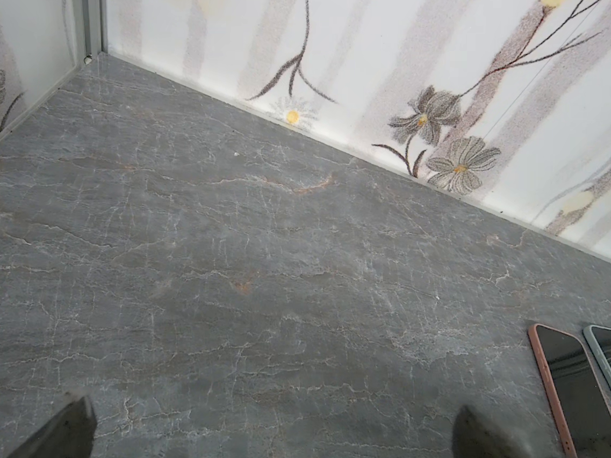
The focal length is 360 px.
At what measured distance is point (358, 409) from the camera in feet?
1.108

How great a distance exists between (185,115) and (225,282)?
0.791 ft

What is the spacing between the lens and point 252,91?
55.0 cm

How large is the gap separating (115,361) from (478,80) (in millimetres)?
546

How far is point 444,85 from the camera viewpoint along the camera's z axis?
528 mm

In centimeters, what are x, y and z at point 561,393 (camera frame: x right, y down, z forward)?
(27.9, 16.9, 43.3)

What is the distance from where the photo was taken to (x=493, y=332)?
0.461 meters

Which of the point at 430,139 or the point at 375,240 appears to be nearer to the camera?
the point at 375,240

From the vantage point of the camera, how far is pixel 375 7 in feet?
1.525

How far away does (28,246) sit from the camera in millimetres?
299

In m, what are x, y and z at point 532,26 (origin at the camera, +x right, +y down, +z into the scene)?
(0.282, -0.239, 0.472)

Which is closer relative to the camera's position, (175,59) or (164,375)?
(164,375)

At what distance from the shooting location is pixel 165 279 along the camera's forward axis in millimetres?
333

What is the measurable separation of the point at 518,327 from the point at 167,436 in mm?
427

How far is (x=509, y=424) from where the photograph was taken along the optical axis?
39.5 cm

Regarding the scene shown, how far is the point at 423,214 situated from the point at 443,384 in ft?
0.754

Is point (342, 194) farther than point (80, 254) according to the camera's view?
Yes

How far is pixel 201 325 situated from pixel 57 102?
31.1 centimetres

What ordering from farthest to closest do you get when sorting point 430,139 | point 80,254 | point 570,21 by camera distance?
point 430,139 > point 570,21 > point 80,254

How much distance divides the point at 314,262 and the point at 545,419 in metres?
0.288

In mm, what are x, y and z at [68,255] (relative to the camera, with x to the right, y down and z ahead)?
(-215, 23, 308)

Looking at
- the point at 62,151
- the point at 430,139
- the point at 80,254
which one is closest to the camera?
the point at 80,254

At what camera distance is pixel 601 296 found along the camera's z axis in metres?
0.594
